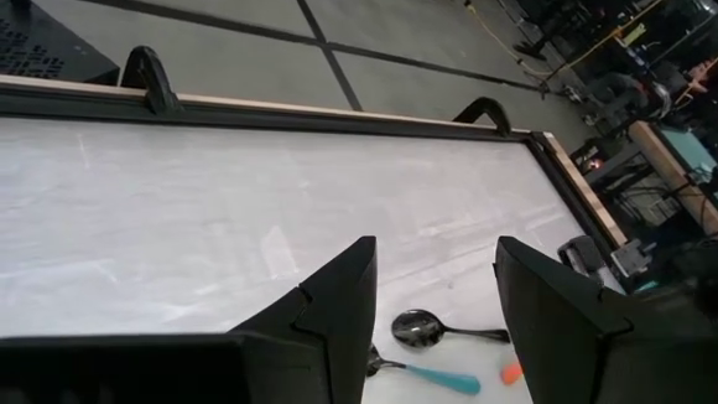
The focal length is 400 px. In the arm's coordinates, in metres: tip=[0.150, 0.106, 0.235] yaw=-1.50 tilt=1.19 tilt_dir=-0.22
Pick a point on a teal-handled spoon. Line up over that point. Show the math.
Teal-handled spoon: pixel (463, 383)
Going straight down, the gripper lands: below the image
Offset right in the image ≈ 0.237 m
Offset up in the image ≈ 0.065 m
Image right, in the arm's axes = (cos(yaw), sin(yaw)) = (cos(-1.50), sin(-1.50)) = (0.071, -0.997)
Image up, in the arm's axes = (-sin(yaw), cos(yaw)) = (0.997, 0.071)
Move = offset right * image right + offset up * image up = 0.237 * (0.071, -0.997) + 0.065 * (0.997, 0.071) = (0.082, -0.232) m
Goal = tip + move = (0.150, 0.106) + (0.082, -0.232) = (0.232, -0.126) m
Distance to move = sqrt(0.082^2 + (-0.232)^2) = 0.246 m
Already lined up (within 0.02 m)? 0.246 >= 0.02, so no
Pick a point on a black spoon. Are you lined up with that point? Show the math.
Black spoon: pixel (419, 330)
Going straight down, the gripper lands: below the image
Offset right in the image ≈ 0.182 m
Offset up in the image ≈ 0.106 m
Image right, in the arm's axes = (cos(yaw), sin(yaw)) = (cos(-1.50), sin(-1.50)) = (0.071, -0.997)
Image up, in the arm's axes = (-sin(yaw), cos(yaw)) = (0.997, 0.071)
Move = offset right * image right + offset up * image up = 0.182 * (0.071, -0.997) + 0.106 * (0.997, 0.071) = (0.119, -0.174) m
Goal = tip + move = (0.150, 0.106) + (0.119, -0.174) = (0.269, -0.068) m
Distance to move = sqrt(0.119^2 + (-0.174)^2) = 0.211 m
Lined up (within 0.02 m)? 0.211 >= 0.02, so no
